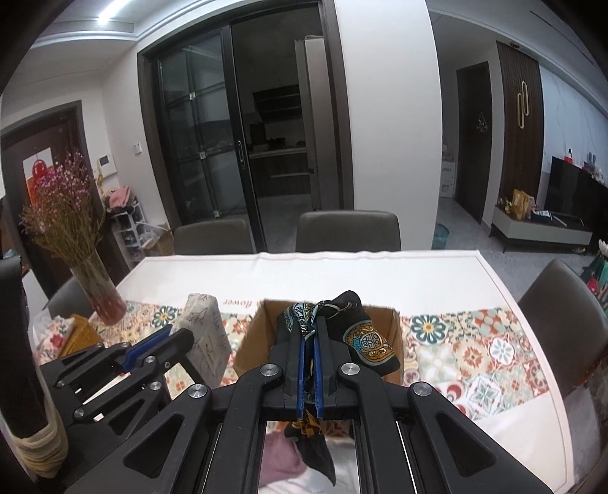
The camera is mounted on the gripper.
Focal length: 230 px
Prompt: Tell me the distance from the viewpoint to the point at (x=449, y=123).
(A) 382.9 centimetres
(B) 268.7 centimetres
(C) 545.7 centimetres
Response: B

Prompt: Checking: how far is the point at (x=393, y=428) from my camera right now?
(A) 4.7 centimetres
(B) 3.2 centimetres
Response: A

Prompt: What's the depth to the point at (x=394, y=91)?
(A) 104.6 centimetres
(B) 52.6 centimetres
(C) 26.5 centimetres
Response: A

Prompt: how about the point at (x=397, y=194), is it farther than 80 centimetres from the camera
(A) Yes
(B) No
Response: A

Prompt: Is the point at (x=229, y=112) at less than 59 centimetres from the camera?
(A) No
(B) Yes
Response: A

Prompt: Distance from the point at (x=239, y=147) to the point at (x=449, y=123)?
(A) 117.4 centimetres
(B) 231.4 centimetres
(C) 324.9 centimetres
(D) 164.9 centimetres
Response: C

